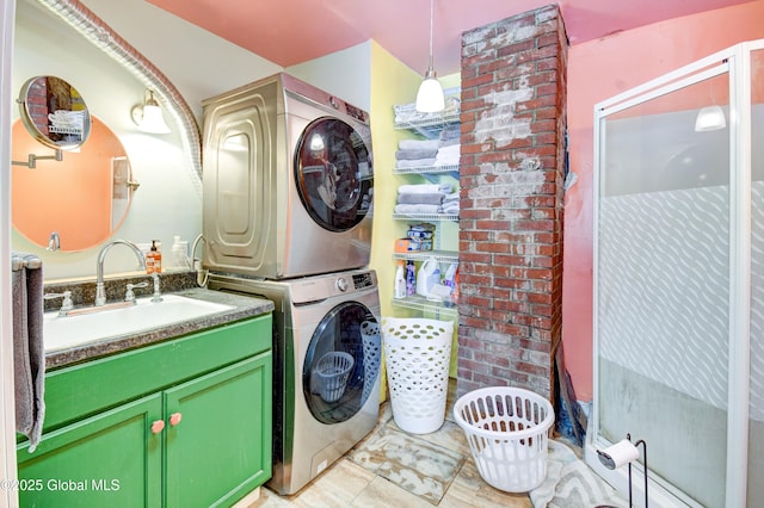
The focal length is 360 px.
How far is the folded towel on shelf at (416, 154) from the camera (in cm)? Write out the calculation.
Edges: (396, 154), (436, 153)
Real size ≈ 28.0 cm
Size in pixels = √((436 − 396)² + (154 − 153)²) = 40 px
Depth = focal length × real size / size in pixels = 360 × 28.0 / 40 = 252.0 cm
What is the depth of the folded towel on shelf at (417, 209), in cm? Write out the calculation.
Edges: (394, 209), (439, 209)
Real size ≈ 30.9 cm
Size in pixels = 439 − 394 = 45 px
Depth = focal length × real size / size in pixels = 360 × 30.9 / 45 = 247.2 cm
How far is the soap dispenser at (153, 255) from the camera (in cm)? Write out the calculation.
Edges: (153, 239), (154, 273)
Real size ≈ 17.0 cm
Size in pixels = √((154 − 153)² + (273 − 239)²) = 34 px
Depth = focal length × real size / size in pixels = 360 × 17.0 / 34 = 180.0 cm
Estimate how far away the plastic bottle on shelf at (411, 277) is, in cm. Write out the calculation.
Edges: (410, 260), (410, 295)
Real size ≈ 26.3 cm
Size in pixels = 295 − 260 = 35 px
Depth = focal length × real size / size in pixels = 360 × 26.3 / 35 = 270.5 cm
